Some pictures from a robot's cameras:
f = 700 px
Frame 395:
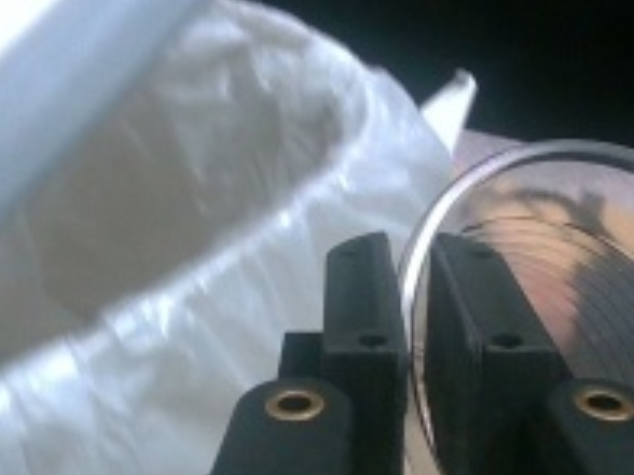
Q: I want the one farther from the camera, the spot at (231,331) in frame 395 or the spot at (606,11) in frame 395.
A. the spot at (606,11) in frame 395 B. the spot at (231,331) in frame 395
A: A
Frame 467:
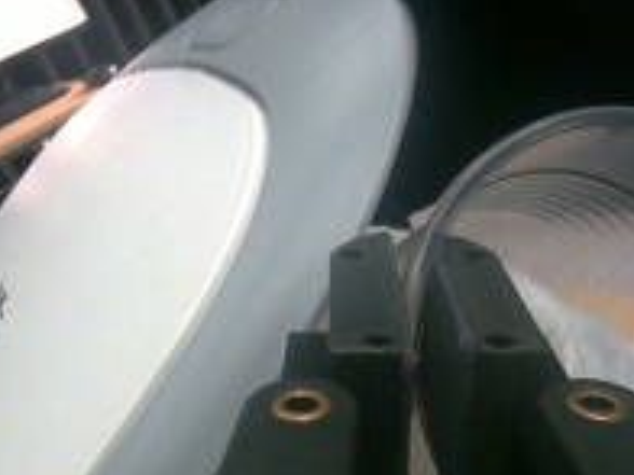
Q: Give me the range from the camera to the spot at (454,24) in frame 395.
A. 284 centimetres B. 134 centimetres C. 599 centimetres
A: B
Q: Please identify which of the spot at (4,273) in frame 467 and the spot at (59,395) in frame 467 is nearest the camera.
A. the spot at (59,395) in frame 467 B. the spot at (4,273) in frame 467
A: A
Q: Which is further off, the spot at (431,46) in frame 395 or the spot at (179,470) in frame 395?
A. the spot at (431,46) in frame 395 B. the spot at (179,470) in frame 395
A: A
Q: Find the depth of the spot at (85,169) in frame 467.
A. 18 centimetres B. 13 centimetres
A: A
